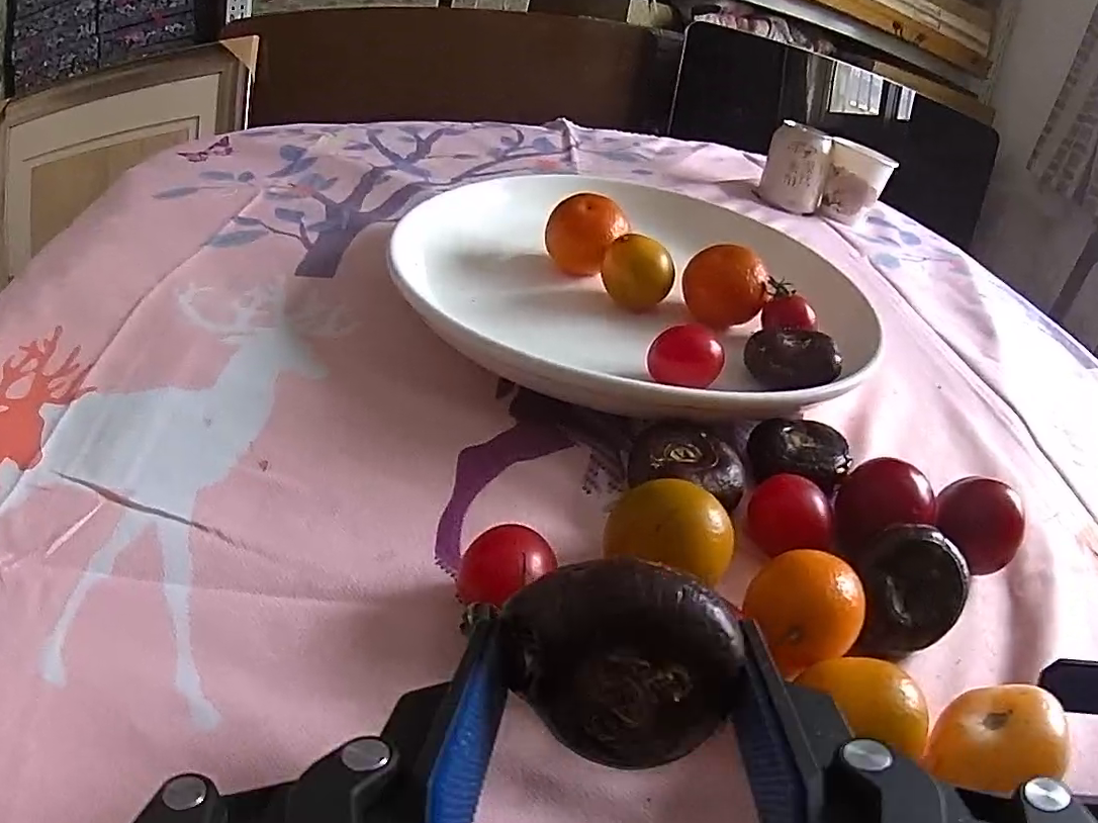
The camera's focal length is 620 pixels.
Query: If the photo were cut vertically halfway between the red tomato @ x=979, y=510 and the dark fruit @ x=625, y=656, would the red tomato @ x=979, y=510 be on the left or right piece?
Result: right
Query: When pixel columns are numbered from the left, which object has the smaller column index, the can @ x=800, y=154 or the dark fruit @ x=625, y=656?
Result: the dark fruit
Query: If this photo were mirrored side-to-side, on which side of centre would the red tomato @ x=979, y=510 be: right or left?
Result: left
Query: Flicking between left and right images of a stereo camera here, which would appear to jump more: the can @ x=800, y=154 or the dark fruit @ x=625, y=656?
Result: the dark fruit
